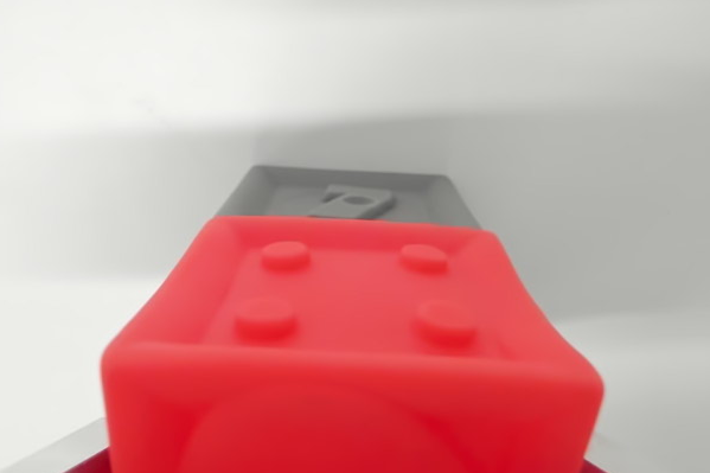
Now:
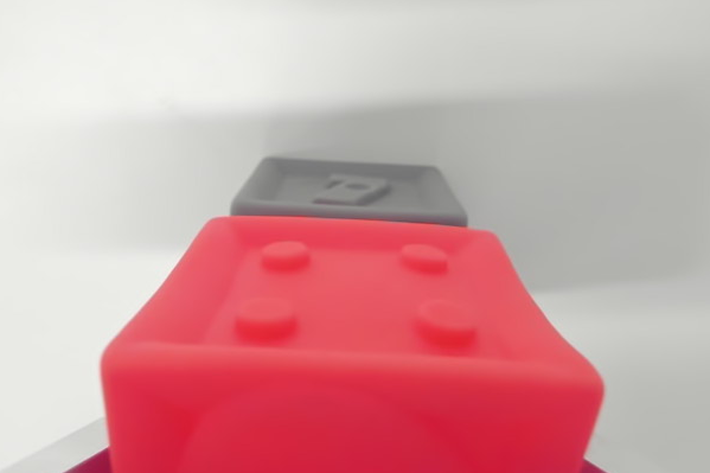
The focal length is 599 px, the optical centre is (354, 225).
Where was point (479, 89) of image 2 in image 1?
[491, 89]
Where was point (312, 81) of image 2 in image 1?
[305, 84]
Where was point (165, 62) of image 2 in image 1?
[141, 67]
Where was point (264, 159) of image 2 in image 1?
[254, 167]
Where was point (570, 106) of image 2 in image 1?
[592, 106]
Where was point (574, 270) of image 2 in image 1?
[599, 287]
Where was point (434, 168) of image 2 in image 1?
[444, 177]
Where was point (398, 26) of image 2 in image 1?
[400, 22]
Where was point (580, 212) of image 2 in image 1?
[604, 223]
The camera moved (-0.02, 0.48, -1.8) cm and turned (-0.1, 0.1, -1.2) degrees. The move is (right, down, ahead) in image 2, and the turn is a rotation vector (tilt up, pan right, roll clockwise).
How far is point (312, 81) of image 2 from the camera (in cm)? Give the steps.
Match in image 1: (305, 84)
Lens distortion: small
Without the rotation = (305, 84) rotated by (0.1, -0.1, 1.2) degrees = (307, 82)
Disparity in x = 307 - 312 = -5 px, too small to triangulate
Depth by eye ~ 18.2 cm
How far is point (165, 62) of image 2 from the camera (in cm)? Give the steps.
Match in image 1: (141, 67)
Lens distortion: small
Without the rotation = (141, 67) rotated by (0.1, -0.1, 1.2) degrees = (143, 61)
Disparity in x = 143 - 165 = -22 px
Pixels from centre = 143 - 354 = -211 px
Depth = (focal length * move right - pixels from centre * move ahead) / disparity = (599 * (-0.02) - (-211) * (-1.8)) / (-22) = (-11.98 - 379.8) / (-22) = -391.78 / (-22) = 17.8 cm
